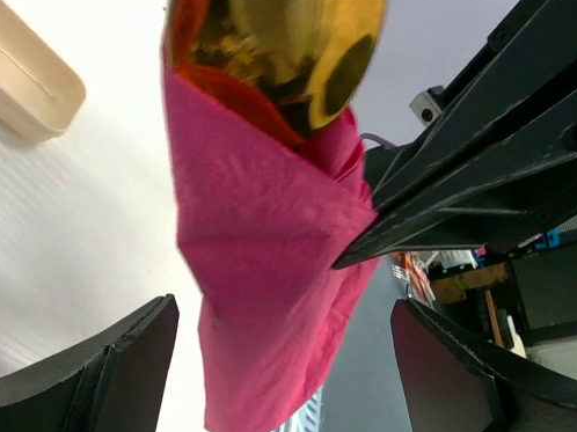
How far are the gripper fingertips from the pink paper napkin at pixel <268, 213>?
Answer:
approx 3.6 centimetres
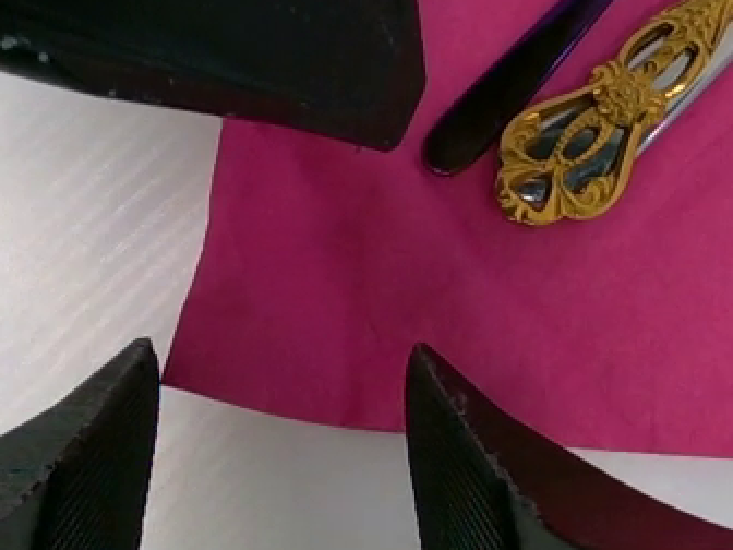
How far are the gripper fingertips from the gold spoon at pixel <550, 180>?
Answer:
approx 6.7 centimetres
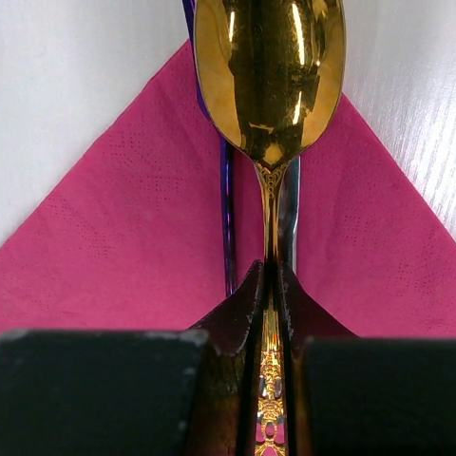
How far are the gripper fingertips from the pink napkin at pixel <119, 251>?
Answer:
approx 6.7 centimetres
